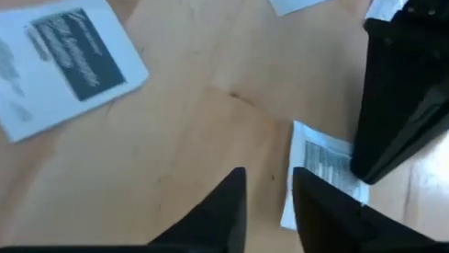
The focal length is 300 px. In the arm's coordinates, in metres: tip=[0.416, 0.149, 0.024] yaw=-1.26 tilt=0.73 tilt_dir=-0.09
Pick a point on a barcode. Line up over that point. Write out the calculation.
Barcode: at (325, 162)
Spot straight below the gripper: (247, 193)
Gap right in the image ≈ 0.043 m
Gap up in the image ≈ 0.018 m
Image right, in the arm's axes = (cos(yaw), sin(yaw)) = (cos(-1.26), sin(-1.26)) = (0.306, -0.952)
Image up, in the arm's axes = (-sin(yaw), cos(yaw)) = (0.952, 0.306)
Move = gap right × image right + gap up × image up = 0.043 × (0.306, -0.952) + 0.018 × (0.952, 0.306) = (0.030, -0.035) m
Target = tip + move = (0.416, 0.149) + (0.030, -0.035) = (0.446, 0.114) m
Distance to move = √(0.030² + (-0.035)²) = 0.046 m
Lined up already (within 0.02 m)? 0.046 ≥ 0.02, so no
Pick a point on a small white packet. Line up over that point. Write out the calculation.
Small white packet: at (51, 61)
Spot straight below the gripper: (247, 193)
Gap right in the image ≈ -0.086 m
Gap up in the image ≈ 0.047 m
Image right, in the arm's axes = (cos(yaw), sin(yaw)) = (cos(-1.26), sin(-1.26)) = (0.306, -0.952)
Image up, in the arm's axes = (-sin(yaw), cos(yaw)) = (0.952, 0.306)
Move = gap right × image right + gap up × image up = -0.086 × (0.306, -0.952) + 0.047 × (0.952, 0.306) = (0.018, 0.096) m
Target = tip + move = (0.416, 0.149) + (0.018, 0.096) = (0.434, 0.245) m
Distance to move = √(0.018² + 0.096²) = 0.098 m
Lined up already (within 0.02 m)? 0.098 ≥ 0.02, so no
